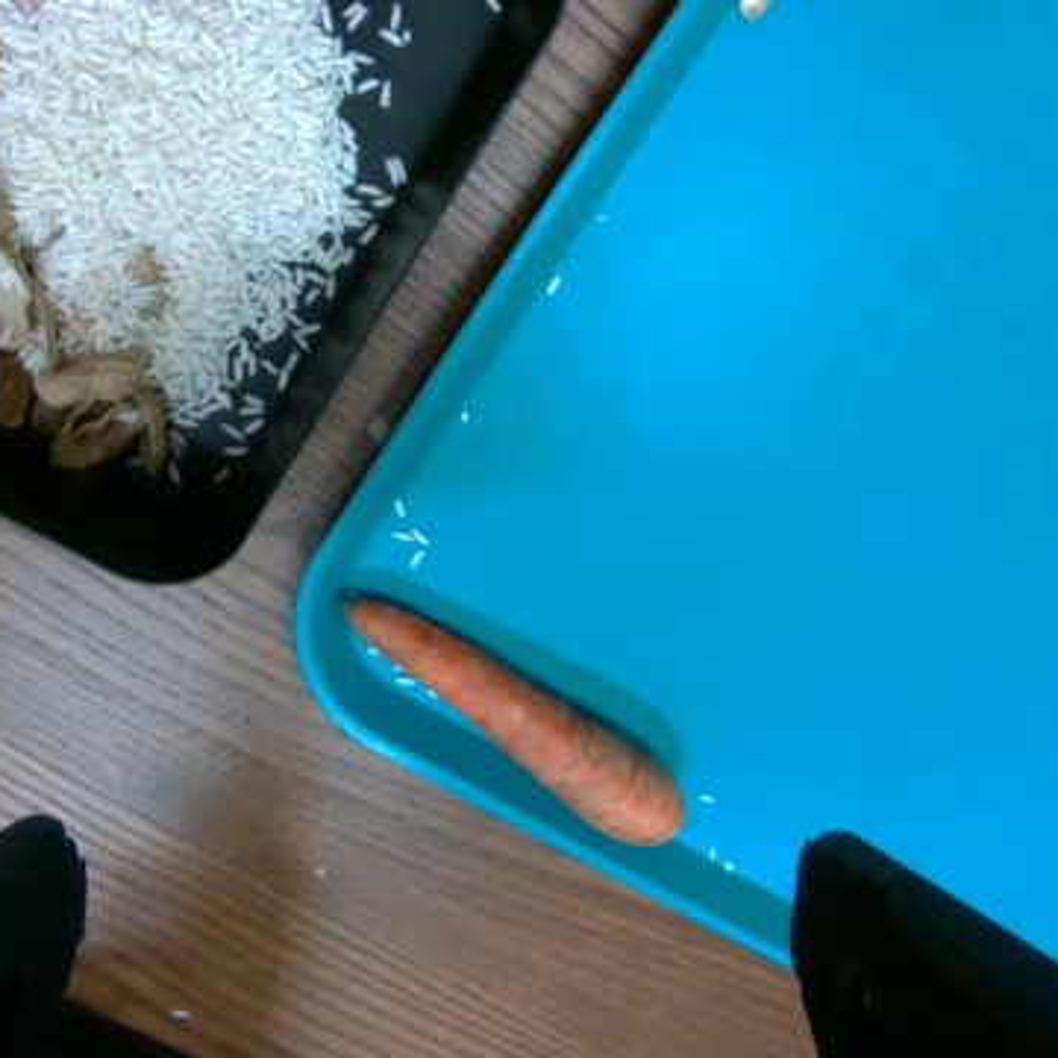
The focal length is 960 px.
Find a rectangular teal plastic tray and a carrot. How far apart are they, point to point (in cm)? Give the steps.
Rectangular teal plastic tray: at (880, 468), depth ≈ 28.5 cm
Carrot: at (586, 762), depth ≈ 29.0 cm
Offset across the image ≈ 12.5 cm
Depth offset = 29.0 - 28.5 = 0.5 cm
Straight-line distance = sqrt(offset across the image^2 + depth offset^2) = sqrt(12.5^2 + 0.5^2) = 12.5 cm
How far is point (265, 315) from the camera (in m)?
0.26
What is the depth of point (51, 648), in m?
0.29
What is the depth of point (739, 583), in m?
0.30
